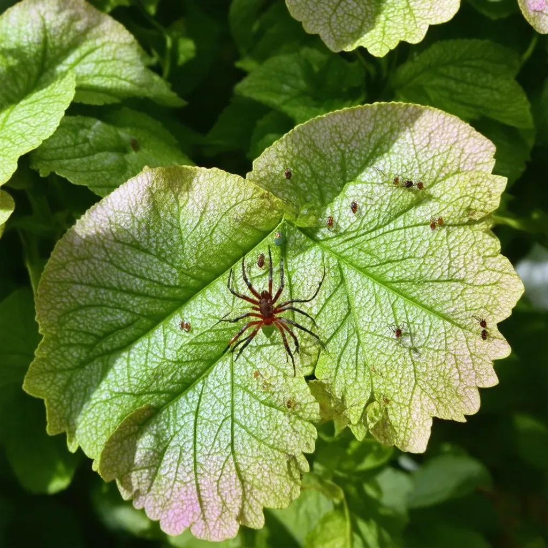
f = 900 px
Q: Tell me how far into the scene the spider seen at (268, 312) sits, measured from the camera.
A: About 17.1 centimetres.
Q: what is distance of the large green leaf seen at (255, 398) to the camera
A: The large green leaf seen at (255, 398) sits about 17.0 centimetres away.
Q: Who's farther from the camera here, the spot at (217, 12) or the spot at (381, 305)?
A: That would be the spot at (217, 12).
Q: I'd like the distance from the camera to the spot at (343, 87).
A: Depth: 19.3 centimetres.
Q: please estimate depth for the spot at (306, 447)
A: The depth is 17.1 centimetres.
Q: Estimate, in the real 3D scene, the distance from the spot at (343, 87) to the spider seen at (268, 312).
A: My estimate is 5.5 centimetres.
